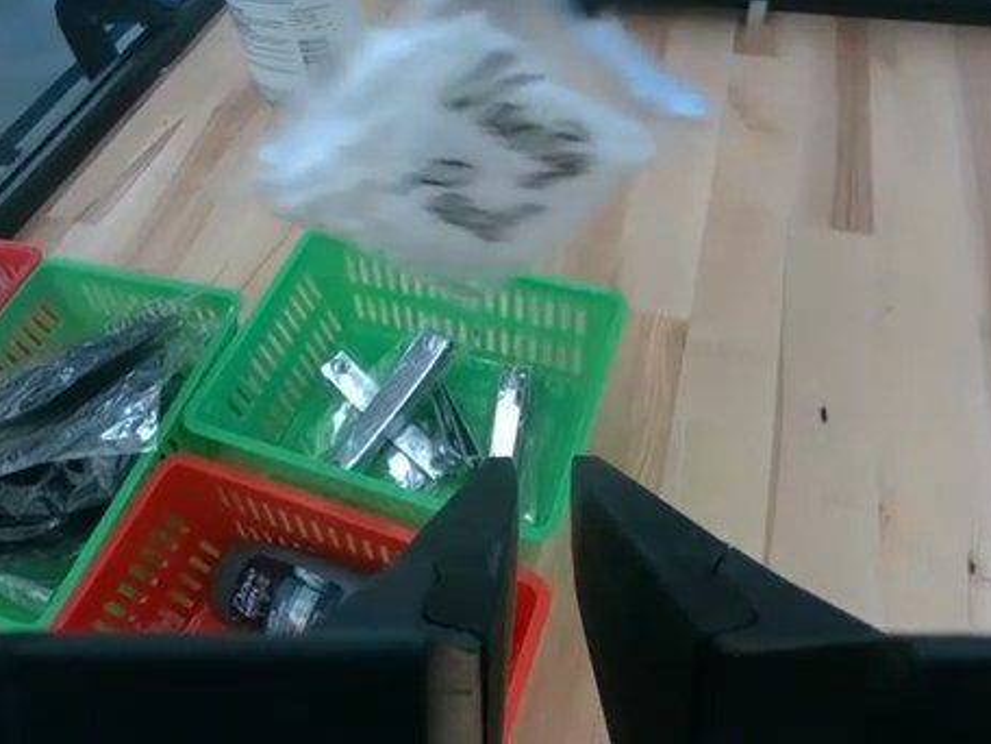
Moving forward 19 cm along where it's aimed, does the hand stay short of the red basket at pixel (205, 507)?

no

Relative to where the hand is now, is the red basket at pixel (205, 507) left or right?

left

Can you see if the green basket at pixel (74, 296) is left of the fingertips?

yes

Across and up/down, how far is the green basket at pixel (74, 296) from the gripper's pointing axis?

21.0 cm left / 3.2 cm down

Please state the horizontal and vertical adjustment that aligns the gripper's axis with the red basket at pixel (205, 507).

12.0 cm left / 9.2 cm down

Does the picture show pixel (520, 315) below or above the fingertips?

above

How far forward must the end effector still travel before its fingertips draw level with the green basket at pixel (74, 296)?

about 23.1 cm

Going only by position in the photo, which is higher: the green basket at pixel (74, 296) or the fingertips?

the green basket at pixel (74, 296)

